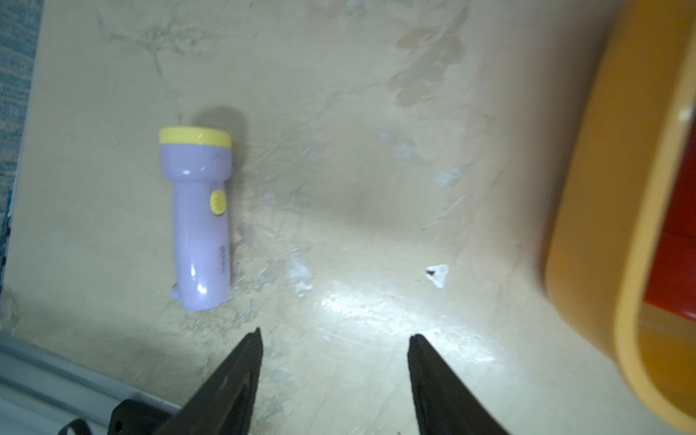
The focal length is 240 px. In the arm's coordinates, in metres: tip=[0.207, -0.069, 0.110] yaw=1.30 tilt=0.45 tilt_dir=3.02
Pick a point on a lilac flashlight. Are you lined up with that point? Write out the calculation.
Lilac flashlight: pixel (194, 148)
Going straight down, the gripper lands at: (347, 275)
Error right in the image ≈ -0.096 m
Error up in the image ≈ 0.088 m
Image right, in the arm's axes = (cos(yaw), sin(yaw)) = (cos(1.30), sin(1.30)) = (0.267, 0.964)
Image up, in the arm's axes = (-sin(yaw), cos(yaw)) = (-0.964, 0.267)
Move = error right × image right + error up × image up = -0.096 × (0.267, 0.964) + 0.088 × (-0.964, 0.267) = (-0.110, -0.069) m
Target = tip + move = (0.207, -0.069) + (-0.110, -0.069) = (0.097, -0.138) m
Length of the move = √((-0.110)² + (-0.069)²) = 0.130 m
Lined up (within 0.02 m)? 0.130 ≥ 0.02, so no
